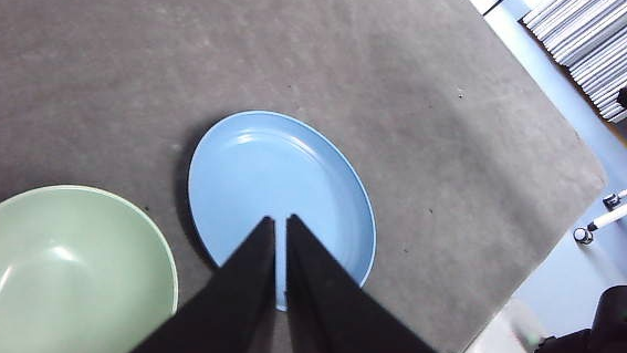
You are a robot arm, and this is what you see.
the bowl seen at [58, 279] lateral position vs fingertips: 160 mm to the left
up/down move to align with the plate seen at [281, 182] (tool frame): 174 mm down
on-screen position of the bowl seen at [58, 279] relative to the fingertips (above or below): Below
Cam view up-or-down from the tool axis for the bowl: Down
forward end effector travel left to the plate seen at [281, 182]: 342 mm
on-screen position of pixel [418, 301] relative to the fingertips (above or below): Below
